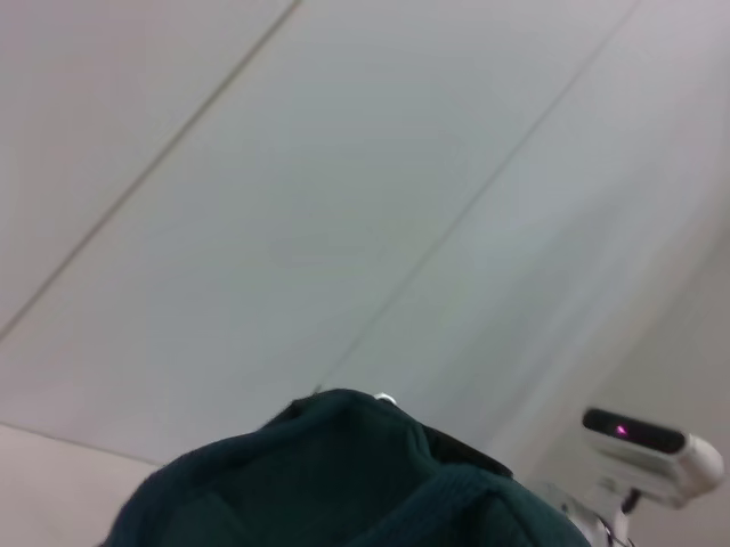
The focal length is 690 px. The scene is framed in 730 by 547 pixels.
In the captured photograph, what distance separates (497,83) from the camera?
71.9 centimetres

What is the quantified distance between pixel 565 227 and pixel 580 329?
0.403m

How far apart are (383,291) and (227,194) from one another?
0.285 meters

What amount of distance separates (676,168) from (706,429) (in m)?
0.745

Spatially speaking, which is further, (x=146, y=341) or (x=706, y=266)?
(x=706, y=266)

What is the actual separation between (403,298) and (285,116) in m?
0.336

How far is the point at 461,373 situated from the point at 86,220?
71.9 centimetres

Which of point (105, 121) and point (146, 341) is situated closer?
point (105, 121)

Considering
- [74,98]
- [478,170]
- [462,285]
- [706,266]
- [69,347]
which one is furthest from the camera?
[706,266]

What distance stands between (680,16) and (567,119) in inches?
9.53

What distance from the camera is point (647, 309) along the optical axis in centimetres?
167.8

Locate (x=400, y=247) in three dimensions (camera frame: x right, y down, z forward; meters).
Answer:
(0.046, -0.031, 0.754)

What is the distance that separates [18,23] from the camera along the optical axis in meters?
0.373

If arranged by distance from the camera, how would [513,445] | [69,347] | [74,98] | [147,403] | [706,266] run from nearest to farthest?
[74,98], [69,347], [147,403], [513,445], [706,266]

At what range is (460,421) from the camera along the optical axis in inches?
46.41

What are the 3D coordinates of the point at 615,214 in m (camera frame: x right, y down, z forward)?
(0.431, -0.104, 1.172)

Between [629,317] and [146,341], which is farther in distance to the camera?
[629,317]

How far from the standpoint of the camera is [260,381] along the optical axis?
70.1 centimetres

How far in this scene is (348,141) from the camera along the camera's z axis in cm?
60.2

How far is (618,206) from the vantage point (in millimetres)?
1161

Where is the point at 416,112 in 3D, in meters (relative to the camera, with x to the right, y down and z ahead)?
(0.055, -0.153, 0.648)

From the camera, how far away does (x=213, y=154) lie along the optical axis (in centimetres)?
50.7

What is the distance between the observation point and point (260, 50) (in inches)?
19.30
